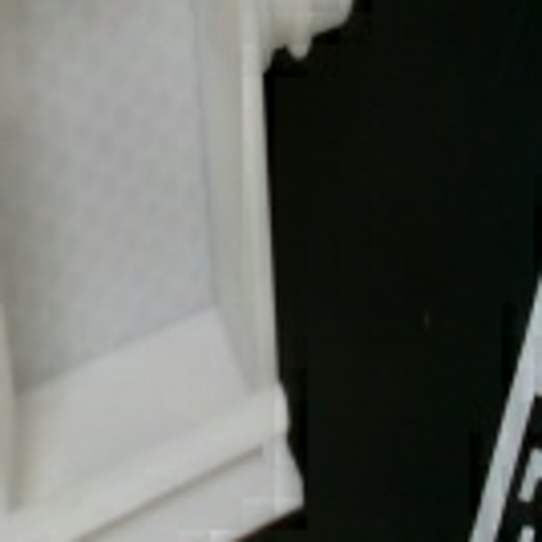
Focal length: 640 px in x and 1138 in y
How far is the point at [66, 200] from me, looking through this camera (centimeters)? 16.7 cm
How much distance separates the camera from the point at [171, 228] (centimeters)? 17.9 cm
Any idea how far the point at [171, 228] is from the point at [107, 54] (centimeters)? 3.4 cm
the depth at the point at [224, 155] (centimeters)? 15.9 cm
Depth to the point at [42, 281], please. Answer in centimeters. 16.9 cm
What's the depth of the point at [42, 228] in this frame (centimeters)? 16.6 cm
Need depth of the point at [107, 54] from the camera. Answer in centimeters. 16.3 cm
